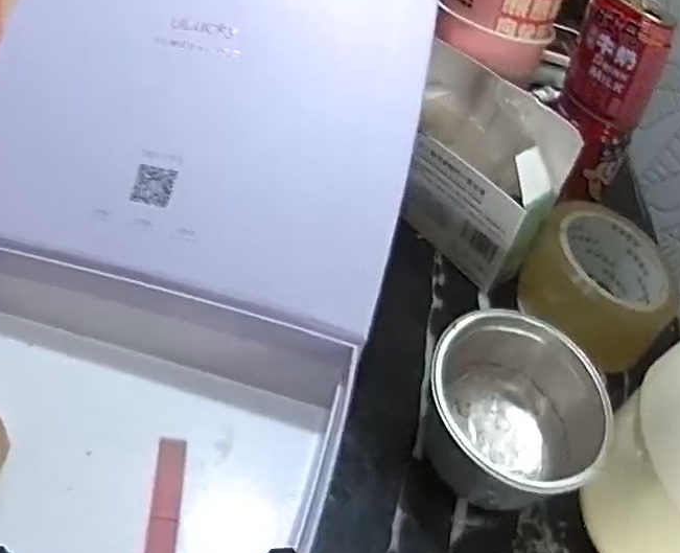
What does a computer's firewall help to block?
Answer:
Unwanted network traffic
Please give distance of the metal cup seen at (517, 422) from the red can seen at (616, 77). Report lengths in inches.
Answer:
About 9.5 inches, straight-line.
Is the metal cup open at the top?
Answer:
Yes, the metal cup is open and you can see down into it.
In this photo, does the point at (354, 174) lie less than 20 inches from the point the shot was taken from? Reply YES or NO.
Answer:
YES
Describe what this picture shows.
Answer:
A large open pale purple box with a slim pinkish-red item inside sits on a dark surface beside a metal cup, a roll of clear tape, a small open carton and red cans.
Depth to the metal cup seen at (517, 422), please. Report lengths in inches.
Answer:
Maybe 13.0 inches.
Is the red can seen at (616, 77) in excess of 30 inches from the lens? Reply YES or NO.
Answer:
NO
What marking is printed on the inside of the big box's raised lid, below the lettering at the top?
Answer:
There is a square QR code printed on it.
